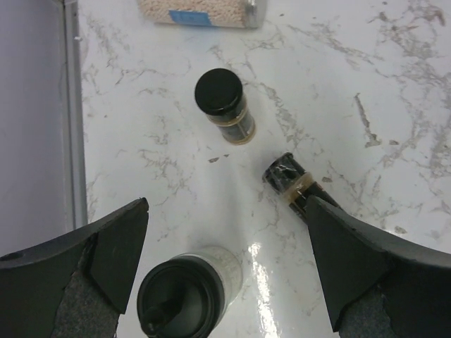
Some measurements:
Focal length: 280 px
How far do I need to slide sideways to line up with the upright spice bottle at (225,105)?
Answer: 0.1 cm to the left
Please estimate how far the upright spice bottle at (225,105) lies ahead of the gripper tips along its pointing axis.
Answer: ~10.1 cm
